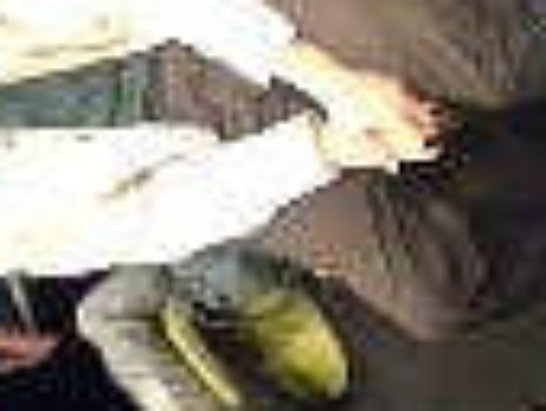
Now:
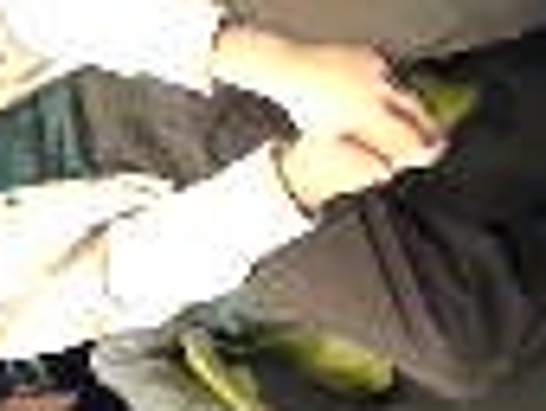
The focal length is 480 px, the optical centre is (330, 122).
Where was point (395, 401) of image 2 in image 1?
[346, 407]
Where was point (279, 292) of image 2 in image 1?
[289, 231]
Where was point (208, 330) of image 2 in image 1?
[192, 304]
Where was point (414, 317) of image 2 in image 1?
[394, 260]
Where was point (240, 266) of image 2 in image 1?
[267, 202]
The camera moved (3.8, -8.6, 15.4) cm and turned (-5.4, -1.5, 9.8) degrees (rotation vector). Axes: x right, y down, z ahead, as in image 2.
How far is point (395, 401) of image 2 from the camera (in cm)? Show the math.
In image 1: (346, 407)
Lens distortion: too large to triangulate
Depth ≈ 141.4 cm
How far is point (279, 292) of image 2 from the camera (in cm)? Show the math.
In image 1: (289, 231)
Lens distortion: too large to triangulate
Depth ≈ 48.1 cm
